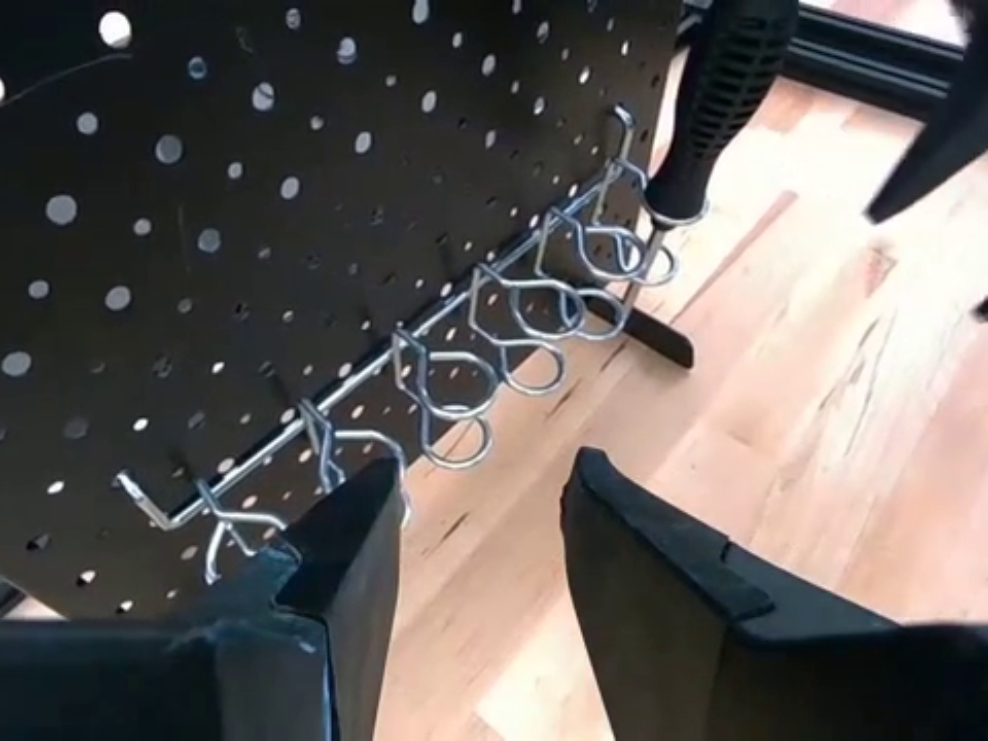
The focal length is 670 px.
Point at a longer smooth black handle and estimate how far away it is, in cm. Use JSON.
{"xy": [746, 29], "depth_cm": 20.2}
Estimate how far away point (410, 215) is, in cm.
21.4
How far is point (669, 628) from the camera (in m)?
0.070
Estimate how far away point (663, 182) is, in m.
0.248
